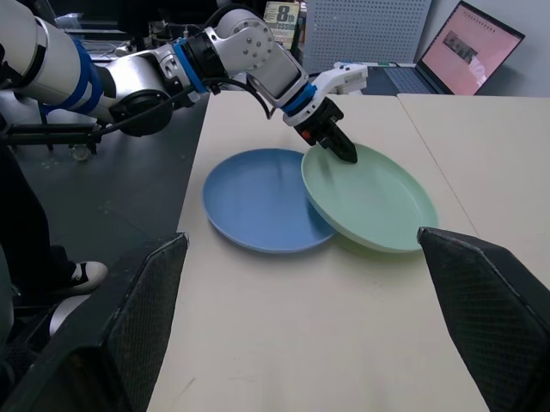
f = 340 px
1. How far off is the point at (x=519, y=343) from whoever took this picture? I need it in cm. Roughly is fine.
6 cm
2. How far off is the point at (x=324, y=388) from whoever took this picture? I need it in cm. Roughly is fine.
29 cm
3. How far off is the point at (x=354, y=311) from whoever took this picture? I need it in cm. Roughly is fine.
34 cm
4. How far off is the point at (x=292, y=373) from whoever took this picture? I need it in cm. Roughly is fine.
29 cm
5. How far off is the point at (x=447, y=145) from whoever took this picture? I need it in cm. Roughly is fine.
56 cm
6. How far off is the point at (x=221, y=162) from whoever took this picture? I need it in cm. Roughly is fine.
46 cm
